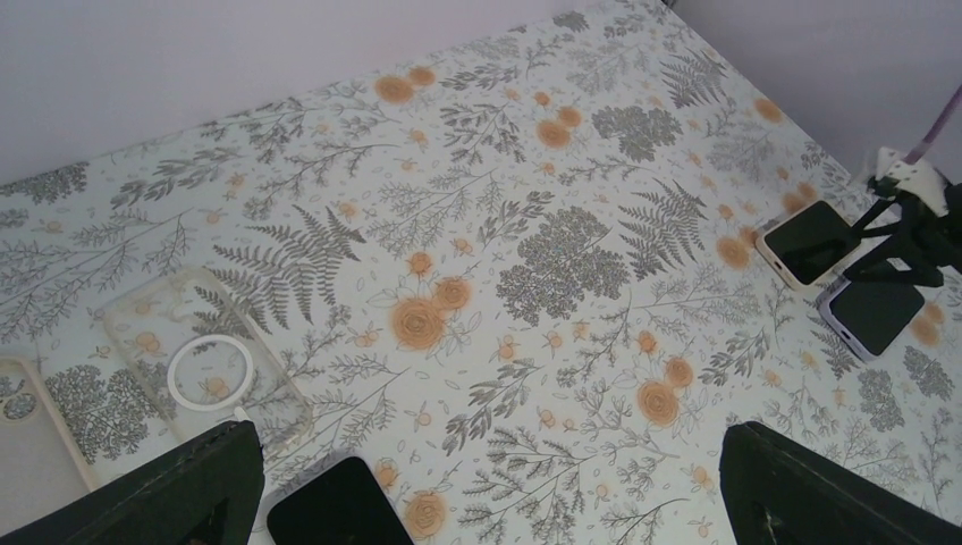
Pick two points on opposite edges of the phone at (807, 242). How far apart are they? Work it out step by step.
Physical size ≈ 7.1 cm
Edge pixels: (788, 219), (829, 269)
Size in the image = √((829 - 788)² + (269 - 219)²) = 65 px
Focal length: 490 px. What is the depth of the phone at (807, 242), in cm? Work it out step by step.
Distance from the camera = focal length · physical size / size in the image = 490 · 7.1 / 65 = 53.5 cm
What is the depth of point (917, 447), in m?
0.48
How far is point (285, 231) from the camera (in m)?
0.41
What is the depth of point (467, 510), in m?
0.35
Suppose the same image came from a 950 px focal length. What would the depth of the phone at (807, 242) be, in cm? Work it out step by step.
Distance from the camera = focal length · physical size / size in the image = 950 · 7.1 / 65 = 103.8 cm
